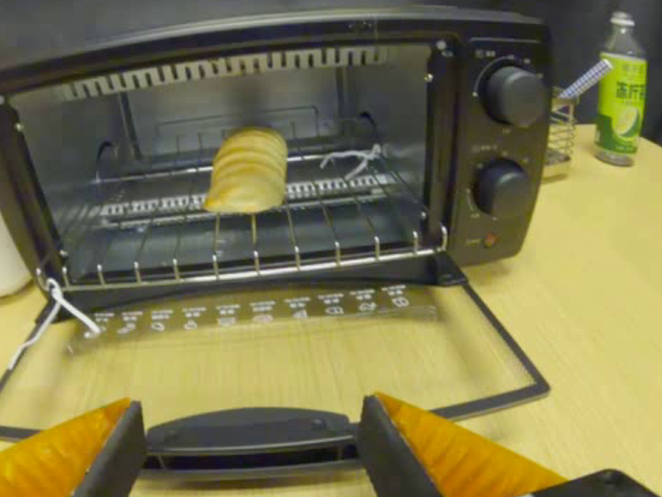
What's the depth to the point at (82, 74)? (Unit: cm) No need to be exact.
Answer: 18 centimetres
What's the depth to the point at (174, 52)? (Unit: cm) No need to be exact.
Answer: 18 centimetres
What's the depth to the point at (542, 482)? (Unit: cm) No need to be exact.
Answer: 9 centimetres
What's the depth to the point at (580, 127)? (Unit: cm) No need to be exact.
Answer: 63 centimetres
